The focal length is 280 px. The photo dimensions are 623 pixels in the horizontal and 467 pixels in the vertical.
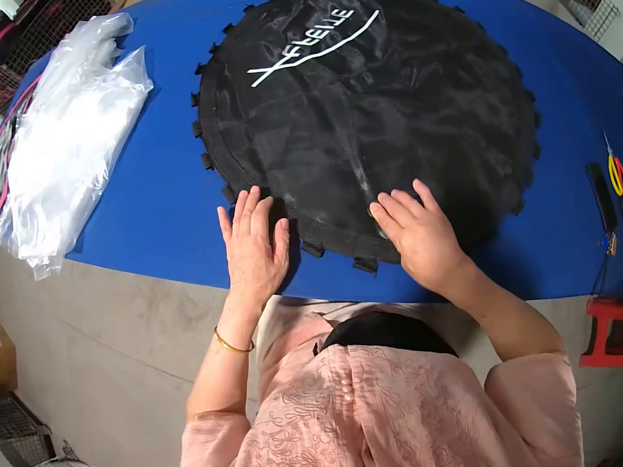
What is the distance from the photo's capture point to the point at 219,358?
0.35 metres

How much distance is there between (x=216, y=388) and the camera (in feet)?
1.13

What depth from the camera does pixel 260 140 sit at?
46.1 centimetres

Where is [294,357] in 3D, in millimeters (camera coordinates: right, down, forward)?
(-30, 234, 487)

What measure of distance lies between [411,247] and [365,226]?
0.10 meters

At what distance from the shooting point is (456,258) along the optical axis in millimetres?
320

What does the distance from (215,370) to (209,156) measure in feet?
1.17

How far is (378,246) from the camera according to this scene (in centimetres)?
41.6

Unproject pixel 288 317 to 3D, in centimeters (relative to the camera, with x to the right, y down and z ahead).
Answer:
(-4.5, 17.1, 55.0)

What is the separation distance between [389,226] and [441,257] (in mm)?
89

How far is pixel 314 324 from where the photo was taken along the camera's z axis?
53.8 centimetres

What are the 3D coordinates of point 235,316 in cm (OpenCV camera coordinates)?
(-10.7, 11.8, 37.3)

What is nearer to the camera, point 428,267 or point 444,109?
point 428,267

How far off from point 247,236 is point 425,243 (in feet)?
0.78

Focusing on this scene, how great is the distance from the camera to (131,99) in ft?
1.58

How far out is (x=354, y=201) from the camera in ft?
1.42

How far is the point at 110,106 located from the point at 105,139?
87 millimetres

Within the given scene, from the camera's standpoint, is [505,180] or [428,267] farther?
[505,180]

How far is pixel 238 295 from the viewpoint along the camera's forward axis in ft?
1.24

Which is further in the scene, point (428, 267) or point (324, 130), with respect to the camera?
point (324, 130)

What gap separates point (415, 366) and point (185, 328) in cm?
122.4
